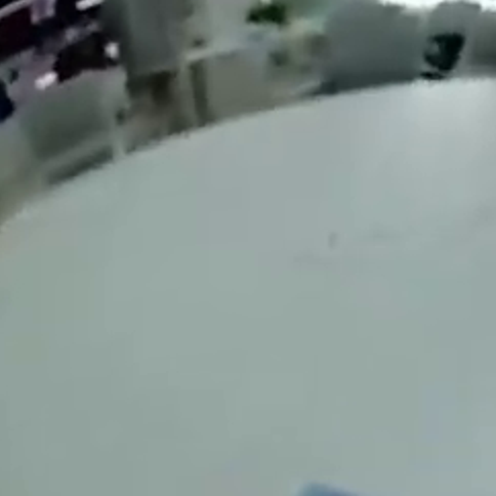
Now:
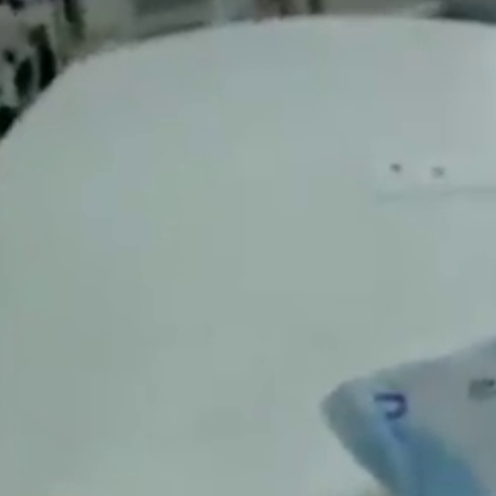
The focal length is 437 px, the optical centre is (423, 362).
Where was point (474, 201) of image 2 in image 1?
[399, 260]
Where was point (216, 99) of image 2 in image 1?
[146, 227]
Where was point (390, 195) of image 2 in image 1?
[327, 275]
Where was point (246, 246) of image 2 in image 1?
[219, 351]
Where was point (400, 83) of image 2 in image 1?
[305, 171]
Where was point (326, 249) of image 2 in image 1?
[288, 335]
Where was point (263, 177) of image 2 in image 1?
[213, 288]
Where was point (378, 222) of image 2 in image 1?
[324, 301]
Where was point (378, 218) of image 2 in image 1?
[322, 297]
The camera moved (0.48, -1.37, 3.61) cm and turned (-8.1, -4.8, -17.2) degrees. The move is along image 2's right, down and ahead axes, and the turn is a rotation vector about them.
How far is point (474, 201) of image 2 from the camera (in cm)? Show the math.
Same point in image 1: (399, 260)
Lens distortion: too large to triangulate
Estimated depth ≈ 30.5 cm
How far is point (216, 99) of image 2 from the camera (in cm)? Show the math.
Same point in image 1: (146, 227)
Lens distortion: too large to triangulate
Estimated depth ≈ 35.8 cm
